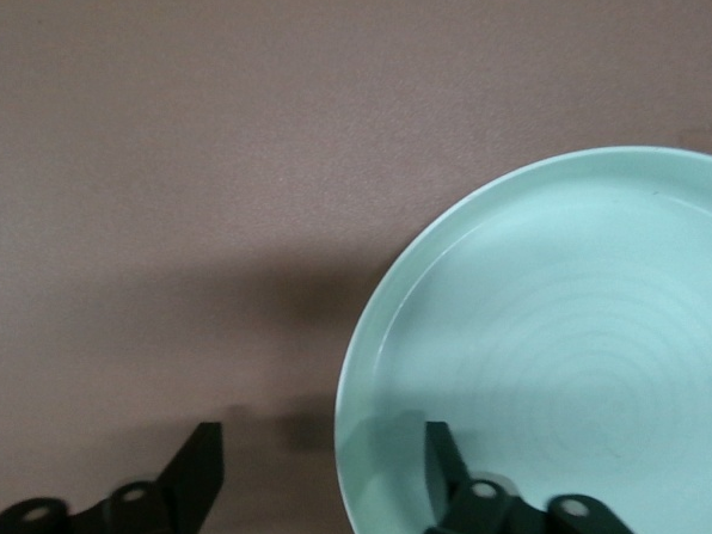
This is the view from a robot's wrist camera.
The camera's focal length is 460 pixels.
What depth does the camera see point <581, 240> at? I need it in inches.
6.2
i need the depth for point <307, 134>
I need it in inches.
6.4
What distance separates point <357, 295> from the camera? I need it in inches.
6.6
